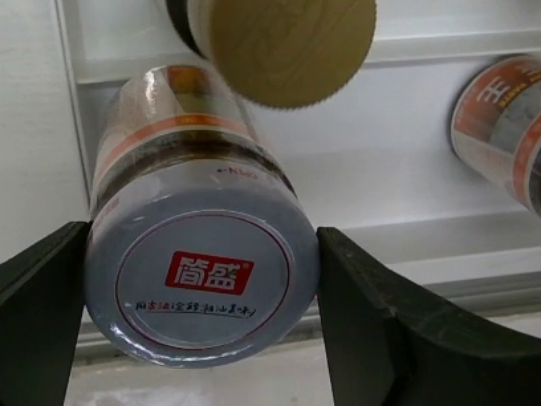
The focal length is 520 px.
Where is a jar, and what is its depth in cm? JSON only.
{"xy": [202, 266], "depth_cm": 12.7}
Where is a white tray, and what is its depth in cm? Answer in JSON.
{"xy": [373, 170], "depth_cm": 27.1}
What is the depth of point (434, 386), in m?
0.064
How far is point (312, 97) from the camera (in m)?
0.086
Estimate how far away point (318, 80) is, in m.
0.085
